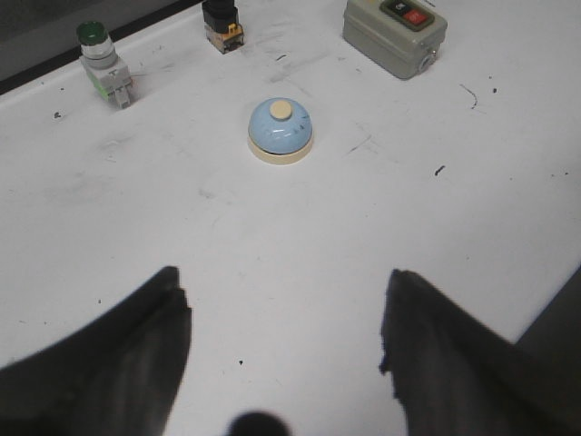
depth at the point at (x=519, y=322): 345 mm
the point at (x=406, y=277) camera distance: 107 mm
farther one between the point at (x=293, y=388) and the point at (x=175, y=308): the point at (x=293, y=388)
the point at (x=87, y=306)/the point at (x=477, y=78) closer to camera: the point at (x=87, y=306)
